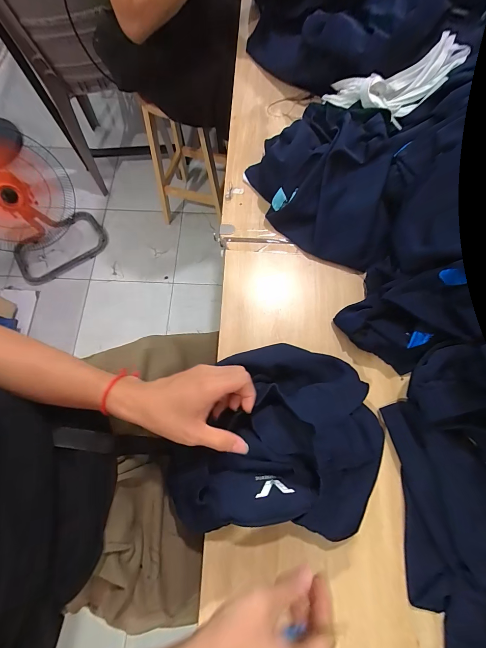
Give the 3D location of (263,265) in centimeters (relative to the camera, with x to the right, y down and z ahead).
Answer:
(3.8, -10.8, 53.6)

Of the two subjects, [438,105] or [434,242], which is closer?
[434,242]

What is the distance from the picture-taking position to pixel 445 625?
366 millimetres

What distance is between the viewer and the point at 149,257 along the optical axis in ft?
4.877

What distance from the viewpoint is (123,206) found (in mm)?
1612

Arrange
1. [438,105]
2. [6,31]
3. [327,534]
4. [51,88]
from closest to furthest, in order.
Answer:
[327,534], [438,105], [6,31], [51,88]

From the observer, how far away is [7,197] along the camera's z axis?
1224mm

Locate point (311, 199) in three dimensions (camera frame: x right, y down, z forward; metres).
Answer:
(0.117, -0.213, 0.501)

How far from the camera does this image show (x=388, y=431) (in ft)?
1.457

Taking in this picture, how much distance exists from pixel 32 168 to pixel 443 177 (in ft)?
5.551

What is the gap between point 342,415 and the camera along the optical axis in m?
0.409

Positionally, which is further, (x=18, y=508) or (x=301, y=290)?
(x=301, y=290)

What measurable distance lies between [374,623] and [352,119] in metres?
0.769

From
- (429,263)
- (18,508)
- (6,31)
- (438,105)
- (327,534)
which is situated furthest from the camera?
(6,31)

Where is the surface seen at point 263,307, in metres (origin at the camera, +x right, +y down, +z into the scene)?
(0.036, -0.029, 0.508)

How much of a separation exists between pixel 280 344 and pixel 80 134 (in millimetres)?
1692

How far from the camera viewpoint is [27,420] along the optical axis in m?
0.330

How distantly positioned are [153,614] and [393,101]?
956 mm

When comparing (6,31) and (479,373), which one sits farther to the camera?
(6,31)

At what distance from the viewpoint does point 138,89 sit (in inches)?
34.42

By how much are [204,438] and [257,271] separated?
0.307 metres

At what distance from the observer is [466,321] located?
382 mm

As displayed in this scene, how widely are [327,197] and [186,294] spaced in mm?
1013
